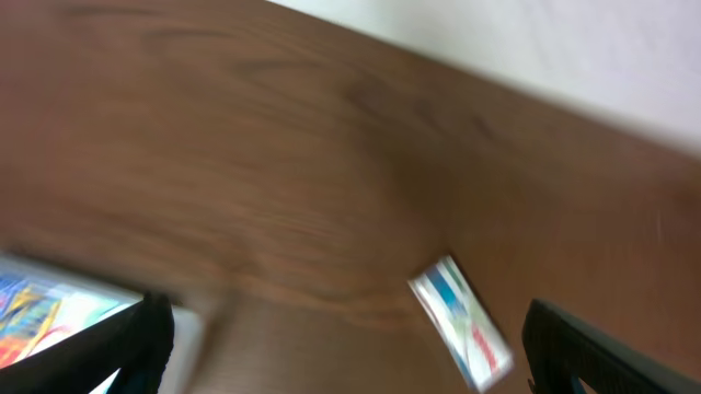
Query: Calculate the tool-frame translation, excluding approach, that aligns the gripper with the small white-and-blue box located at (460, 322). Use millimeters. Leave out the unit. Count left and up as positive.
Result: -120, -211
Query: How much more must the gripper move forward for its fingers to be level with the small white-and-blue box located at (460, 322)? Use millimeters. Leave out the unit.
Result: 219
